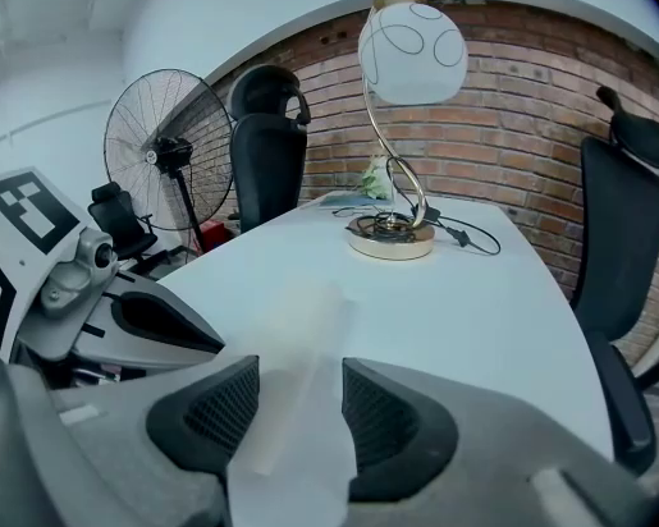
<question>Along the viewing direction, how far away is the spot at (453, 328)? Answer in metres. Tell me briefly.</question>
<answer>Around 0.170 m.</answer>
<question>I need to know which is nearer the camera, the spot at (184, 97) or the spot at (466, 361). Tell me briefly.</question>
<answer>The spot at (466, 361) is closest.</answer>
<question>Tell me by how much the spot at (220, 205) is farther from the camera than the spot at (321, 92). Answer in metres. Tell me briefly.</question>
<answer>The spot at (220, 205) sits 0.660 m further back.</answer>
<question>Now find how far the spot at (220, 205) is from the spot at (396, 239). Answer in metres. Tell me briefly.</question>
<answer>Roughly 1.411 m in a straight line.</answer>
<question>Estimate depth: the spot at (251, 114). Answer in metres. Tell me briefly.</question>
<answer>I'd say 0.320 m.</answer>
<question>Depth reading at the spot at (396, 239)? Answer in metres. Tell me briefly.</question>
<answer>Approximately 0.275 m.</answer>
